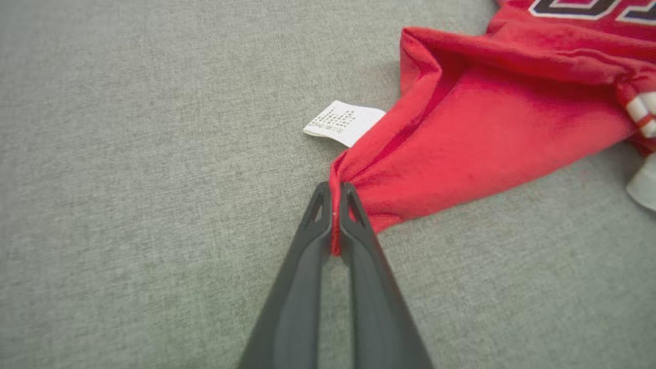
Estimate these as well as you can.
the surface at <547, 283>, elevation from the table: 0mm
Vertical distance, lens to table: 110mm
